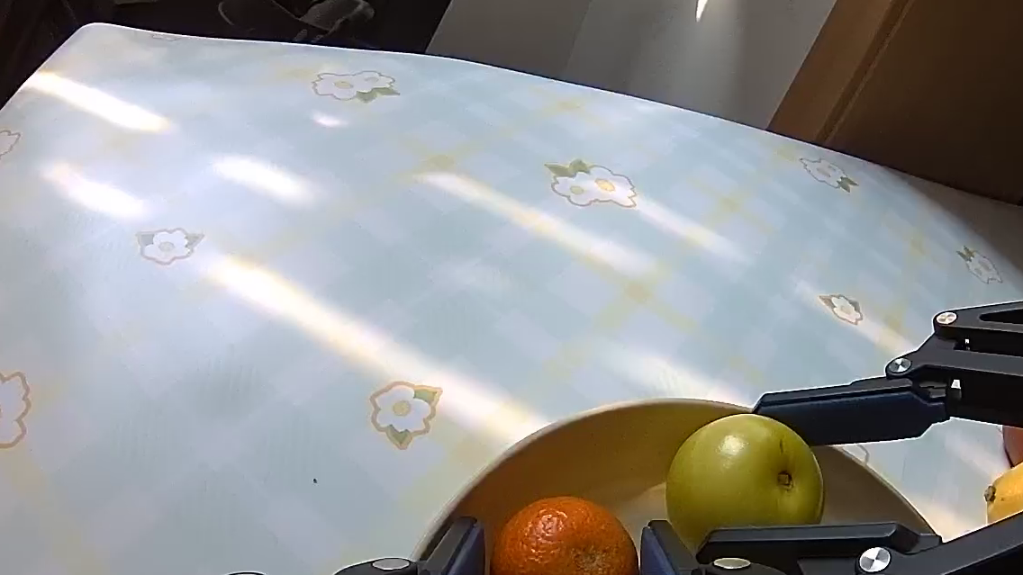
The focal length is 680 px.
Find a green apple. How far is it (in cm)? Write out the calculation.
Location: (743, 471)
Endpoints: (665, 494), (816, 458)
Size in pixels = √((816 - 665)² + (494 - 458)²) = 155 px
Real size ≈ 4.2 cm
Distance = focal length × real size / size in pixels = 680 × 4.2 / 155 = 18.4 cm
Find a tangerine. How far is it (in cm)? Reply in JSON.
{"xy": [563, 560], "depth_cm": 14.9}
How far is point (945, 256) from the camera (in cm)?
40.5
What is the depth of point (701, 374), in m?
0.257
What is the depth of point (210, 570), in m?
0.155
